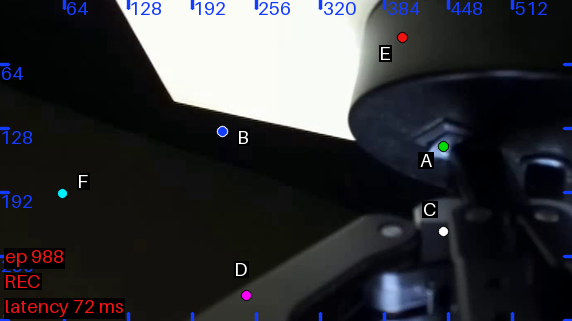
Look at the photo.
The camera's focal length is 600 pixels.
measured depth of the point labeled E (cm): 14.2
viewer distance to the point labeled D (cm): 10.2
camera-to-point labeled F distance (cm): 215.8
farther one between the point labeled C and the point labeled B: point labeled B
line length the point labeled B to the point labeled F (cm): 57.0
